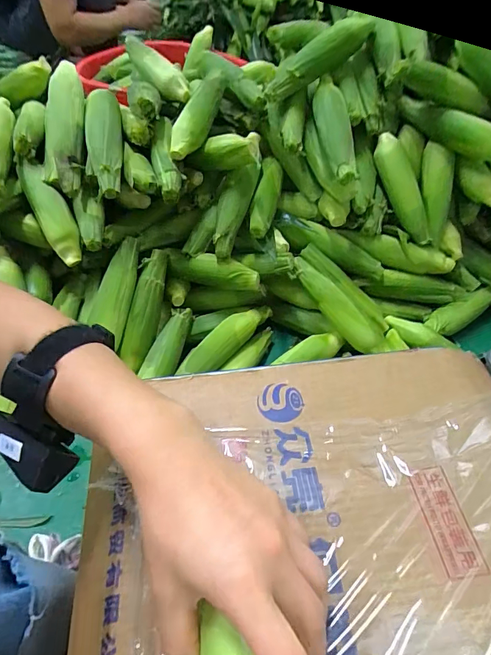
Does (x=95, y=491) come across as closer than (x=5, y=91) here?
Yes

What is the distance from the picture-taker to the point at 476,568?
0.890 ft

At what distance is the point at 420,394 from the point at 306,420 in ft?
0.364

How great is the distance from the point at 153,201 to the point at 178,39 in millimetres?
1053

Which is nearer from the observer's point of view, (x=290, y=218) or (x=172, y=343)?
(x=172, y=343)

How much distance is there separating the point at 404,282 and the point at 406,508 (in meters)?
0.538

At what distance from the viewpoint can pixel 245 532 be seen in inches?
8.31

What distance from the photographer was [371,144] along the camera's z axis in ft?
2.507

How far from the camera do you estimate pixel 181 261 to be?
0.727m

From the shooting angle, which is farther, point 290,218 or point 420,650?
point 290,218

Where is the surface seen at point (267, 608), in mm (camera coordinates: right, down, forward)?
(10, 132, 185)

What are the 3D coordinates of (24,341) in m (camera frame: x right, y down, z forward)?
(-0.148, 0.009, 0.264)

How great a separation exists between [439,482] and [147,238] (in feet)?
2.030

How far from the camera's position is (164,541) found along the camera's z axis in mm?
211

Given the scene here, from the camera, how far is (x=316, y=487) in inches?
12.10

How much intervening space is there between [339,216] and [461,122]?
0.260 metres

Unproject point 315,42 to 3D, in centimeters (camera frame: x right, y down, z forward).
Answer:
(11.8, -48.2, 66.8)

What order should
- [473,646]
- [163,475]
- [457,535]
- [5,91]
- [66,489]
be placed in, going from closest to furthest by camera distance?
[163,475] → [473,646] → [457,535] → [66,489] → [5,91]

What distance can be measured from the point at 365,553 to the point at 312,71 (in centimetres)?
75.5

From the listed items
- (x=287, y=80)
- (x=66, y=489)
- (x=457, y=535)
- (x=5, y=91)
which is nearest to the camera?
(x=457, y=535)

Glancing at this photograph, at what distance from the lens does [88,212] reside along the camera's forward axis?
0.707 m

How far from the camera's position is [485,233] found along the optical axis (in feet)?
2.703

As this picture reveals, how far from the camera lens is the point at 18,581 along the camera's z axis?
304 millimetres
